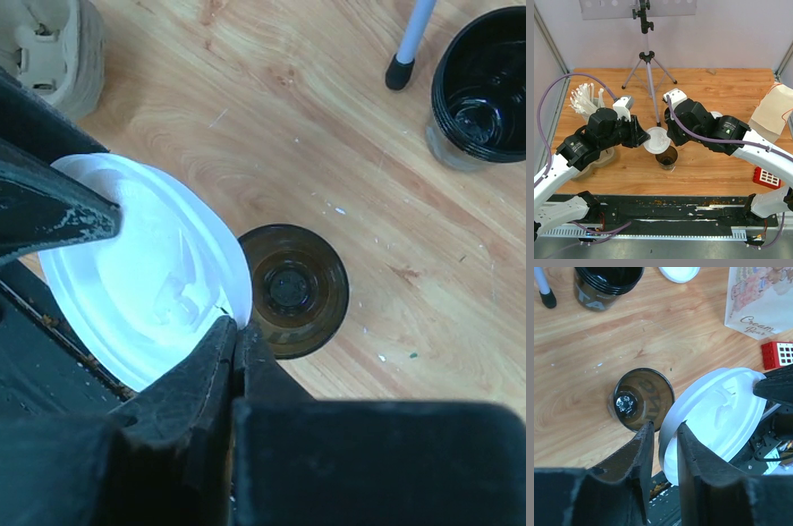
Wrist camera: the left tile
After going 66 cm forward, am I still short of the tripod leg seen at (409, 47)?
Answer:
No
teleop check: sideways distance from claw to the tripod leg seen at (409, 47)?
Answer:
11.9 cm right.
